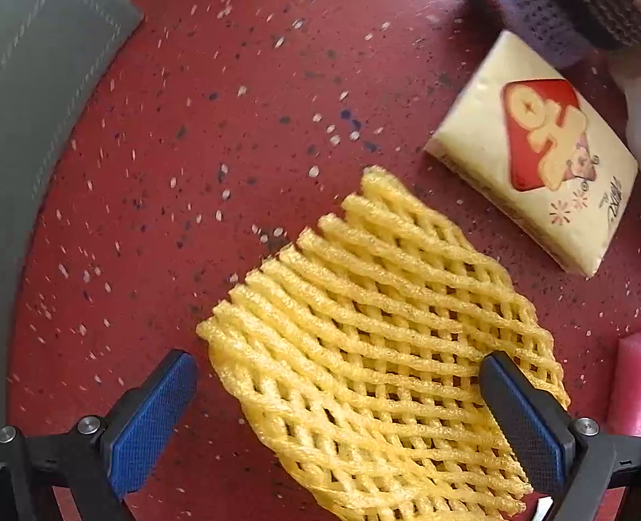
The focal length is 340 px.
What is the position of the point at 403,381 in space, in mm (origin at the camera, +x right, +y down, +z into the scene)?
(28, 41, 110)

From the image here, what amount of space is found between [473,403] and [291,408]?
6.8cm

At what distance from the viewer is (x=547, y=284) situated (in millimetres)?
144

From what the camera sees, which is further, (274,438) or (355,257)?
(355,257)

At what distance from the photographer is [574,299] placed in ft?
0.475

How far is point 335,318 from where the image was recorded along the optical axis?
0.107m

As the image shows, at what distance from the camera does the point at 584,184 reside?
0.109 m

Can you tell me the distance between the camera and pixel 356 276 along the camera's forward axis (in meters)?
0.111

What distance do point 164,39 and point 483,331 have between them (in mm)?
194

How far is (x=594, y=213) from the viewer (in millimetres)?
110

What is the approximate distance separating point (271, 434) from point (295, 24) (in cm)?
16.2

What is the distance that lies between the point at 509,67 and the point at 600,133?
0.173 ft

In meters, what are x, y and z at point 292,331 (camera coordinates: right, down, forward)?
(-0.008, 0.021, 0.101)

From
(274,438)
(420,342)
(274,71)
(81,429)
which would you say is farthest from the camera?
(274,71)

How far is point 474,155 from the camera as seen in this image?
0.371 ft

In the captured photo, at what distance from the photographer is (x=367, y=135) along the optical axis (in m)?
0.132

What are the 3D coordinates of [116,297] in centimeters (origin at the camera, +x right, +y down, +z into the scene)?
(-9.5, 1.7, 13.9)

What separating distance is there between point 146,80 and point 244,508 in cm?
21.9

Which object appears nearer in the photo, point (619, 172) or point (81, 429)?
point (81, 429)

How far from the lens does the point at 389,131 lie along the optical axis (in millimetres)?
132

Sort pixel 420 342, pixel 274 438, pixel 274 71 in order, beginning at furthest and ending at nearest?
pixel 274 71
pixel 420 342
pixel 274 438

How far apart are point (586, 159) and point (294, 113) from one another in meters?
0.127
